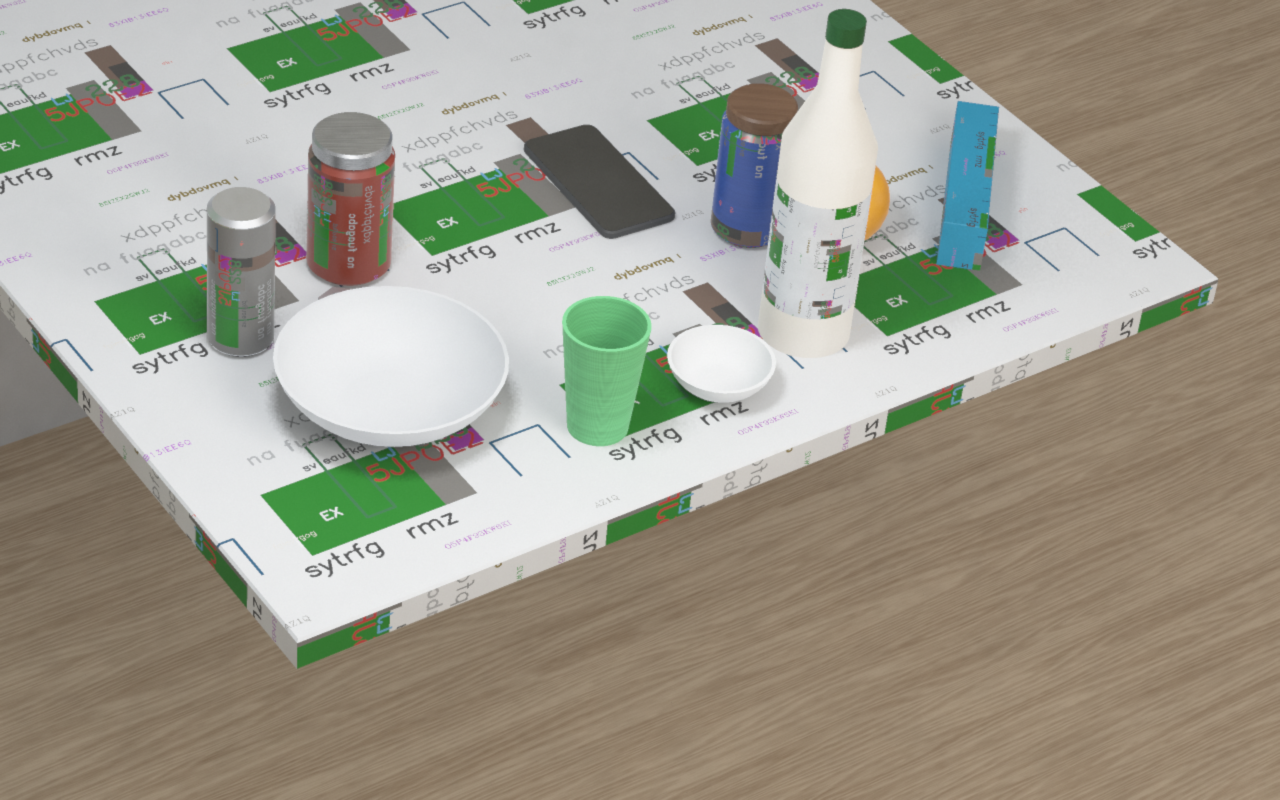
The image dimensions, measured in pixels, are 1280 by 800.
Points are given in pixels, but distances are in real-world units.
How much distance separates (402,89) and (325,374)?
1.370 ft

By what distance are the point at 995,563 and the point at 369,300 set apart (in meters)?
1.116

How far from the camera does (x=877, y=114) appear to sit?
2954 mm

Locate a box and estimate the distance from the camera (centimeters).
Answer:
(968,186), 280.0 centimeters

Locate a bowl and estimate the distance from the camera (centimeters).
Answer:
(390, 364), 262.0 centimeters

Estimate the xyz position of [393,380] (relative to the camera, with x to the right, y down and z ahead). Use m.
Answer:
(-0.195, -0.015, 2.605)

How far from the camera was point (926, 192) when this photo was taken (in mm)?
2867

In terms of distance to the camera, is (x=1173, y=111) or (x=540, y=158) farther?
(x=1173, y=111)

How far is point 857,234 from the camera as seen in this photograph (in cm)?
261.2

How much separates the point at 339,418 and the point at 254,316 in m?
0.110

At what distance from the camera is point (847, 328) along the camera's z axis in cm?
268.0

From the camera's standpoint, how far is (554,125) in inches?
114.22

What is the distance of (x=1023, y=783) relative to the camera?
10.776ft

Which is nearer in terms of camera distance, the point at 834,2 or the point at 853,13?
the point at 853,13

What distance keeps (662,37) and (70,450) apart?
0.916m

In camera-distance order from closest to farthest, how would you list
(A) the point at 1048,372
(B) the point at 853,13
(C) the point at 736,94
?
(B) the point at 853,13 → (C) the point at 736,94 → (A) the point at 1048,372

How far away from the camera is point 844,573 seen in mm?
3504

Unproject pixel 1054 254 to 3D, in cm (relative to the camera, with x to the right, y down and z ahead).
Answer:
(35.3, -12.4, 281.2)

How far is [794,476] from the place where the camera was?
11.877 feet
